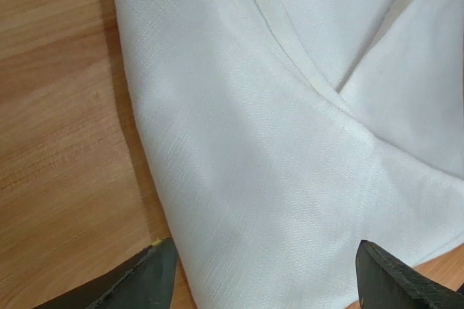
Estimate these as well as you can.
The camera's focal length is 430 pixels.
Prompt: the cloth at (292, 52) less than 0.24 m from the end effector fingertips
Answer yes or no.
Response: Yes

